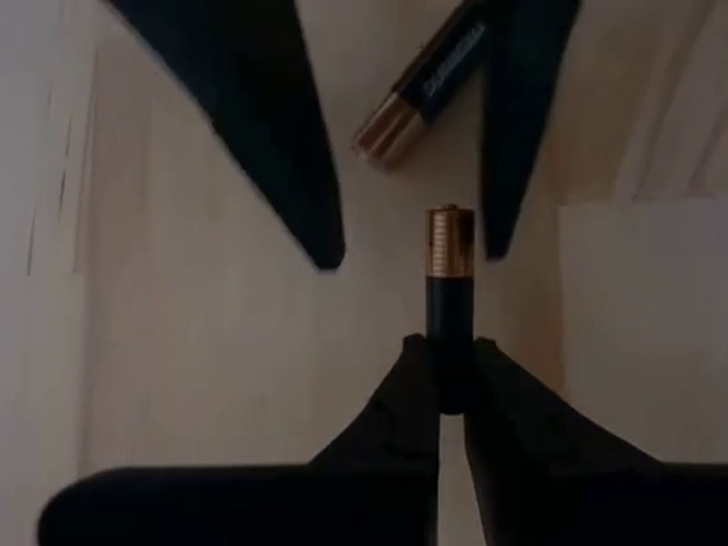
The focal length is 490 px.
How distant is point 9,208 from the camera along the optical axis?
0.163 m

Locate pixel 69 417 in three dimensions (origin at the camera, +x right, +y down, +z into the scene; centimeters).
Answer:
(-8.7, 4.3, 15.0)

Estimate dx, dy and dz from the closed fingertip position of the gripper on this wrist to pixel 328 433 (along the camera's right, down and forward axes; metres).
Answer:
(-0.028, 0.022, 0.022)

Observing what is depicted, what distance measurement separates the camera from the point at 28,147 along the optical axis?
0.537 feet

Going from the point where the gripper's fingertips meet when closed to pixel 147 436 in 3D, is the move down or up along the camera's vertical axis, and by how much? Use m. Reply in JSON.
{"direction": "down", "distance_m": 0.026}

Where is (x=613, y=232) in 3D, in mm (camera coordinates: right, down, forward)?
(61, -10, 116)

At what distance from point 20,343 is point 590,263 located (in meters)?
0.167

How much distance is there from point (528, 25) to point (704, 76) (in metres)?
0.078

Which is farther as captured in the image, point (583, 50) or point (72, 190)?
point (72, 190)

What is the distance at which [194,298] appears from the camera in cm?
14.3

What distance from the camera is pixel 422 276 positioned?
12.7 cm

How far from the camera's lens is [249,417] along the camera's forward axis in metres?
0.136

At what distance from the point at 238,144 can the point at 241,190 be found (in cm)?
5.8

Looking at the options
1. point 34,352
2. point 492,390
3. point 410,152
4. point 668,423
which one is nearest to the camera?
point 492,390

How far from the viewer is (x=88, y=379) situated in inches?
5.90

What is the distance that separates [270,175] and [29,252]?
11.2 cm

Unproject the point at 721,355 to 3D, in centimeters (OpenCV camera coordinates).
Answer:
(8.3, 1.9, 10.7)

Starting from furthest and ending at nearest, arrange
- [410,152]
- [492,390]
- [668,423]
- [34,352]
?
[34,352], [410,152], [668,423], [492,390]

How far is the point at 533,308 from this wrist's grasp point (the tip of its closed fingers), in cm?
2.8

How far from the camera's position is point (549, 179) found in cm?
12.1

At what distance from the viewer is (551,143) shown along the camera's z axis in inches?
4.80

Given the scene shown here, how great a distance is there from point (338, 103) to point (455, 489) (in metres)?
0.107

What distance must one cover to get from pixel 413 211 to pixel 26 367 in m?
0.126

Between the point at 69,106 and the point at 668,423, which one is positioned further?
the point at 69,106

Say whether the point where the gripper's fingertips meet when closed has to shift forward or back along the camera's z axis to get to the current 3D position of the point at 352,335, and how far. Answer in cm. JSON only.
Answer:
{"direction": "forward", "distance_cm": 2.2}

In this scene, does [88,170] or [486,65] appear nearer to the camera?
[486,65]

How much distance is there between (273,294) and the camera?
5.40 inches
